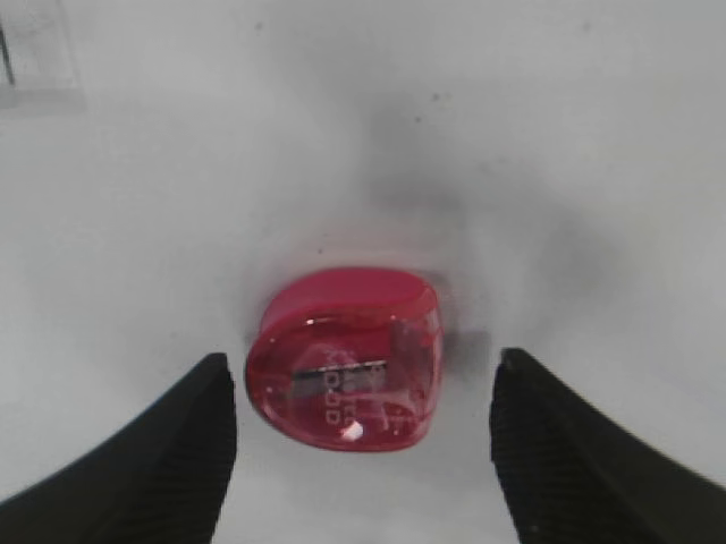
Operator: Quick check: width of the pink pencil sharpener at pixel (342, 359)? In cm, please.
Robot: ~3.9 centimetres
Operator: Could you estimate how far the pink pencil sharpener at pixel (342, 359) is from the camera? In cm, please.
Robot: ~11.1 centimetres
